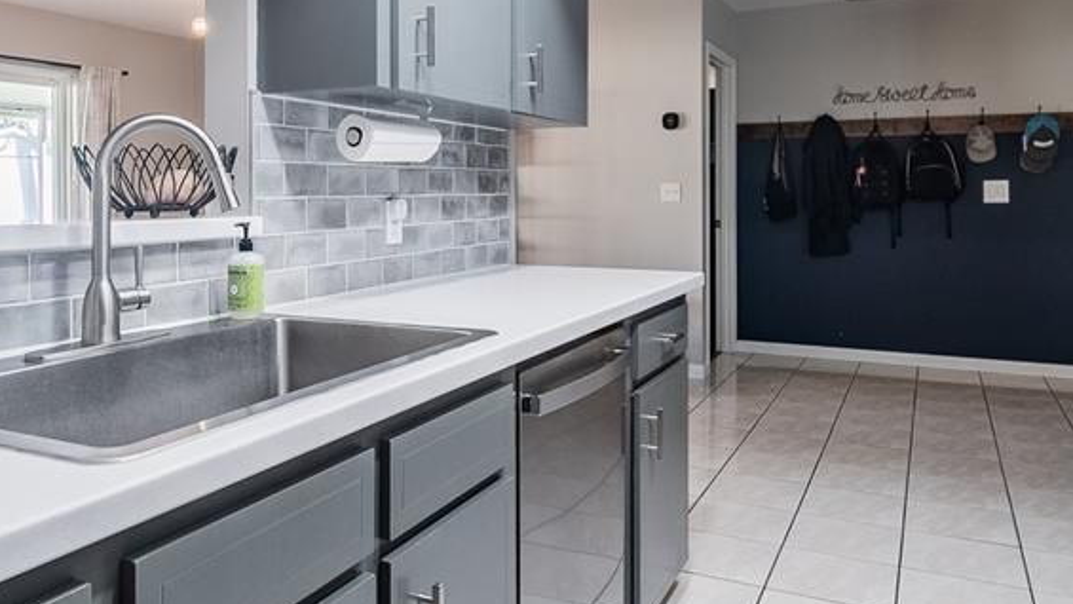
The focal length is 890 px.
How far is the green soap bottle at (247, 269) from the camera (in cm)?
182.7
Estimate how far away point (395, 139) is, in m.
2.10
